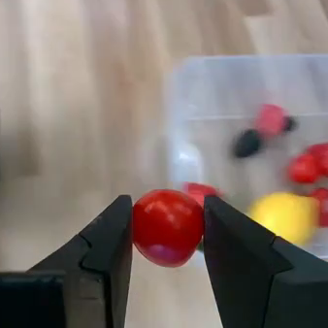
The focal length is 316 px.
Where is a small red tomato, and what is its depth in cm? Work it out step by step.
Position in the image: (167, 226)
Opposite edges: (168, 189), (168, 266)
Apparent size = 266 - 189 = 77 px
Physical size ~ 2.4 cm
Depth = focal length * physical size / apparent size = 316 * 2.4 / 77 = 9.8 cm
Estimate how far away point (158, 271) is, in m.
0.242
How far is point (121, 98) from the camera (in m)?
0.282
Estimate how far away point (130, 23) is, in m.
0.305
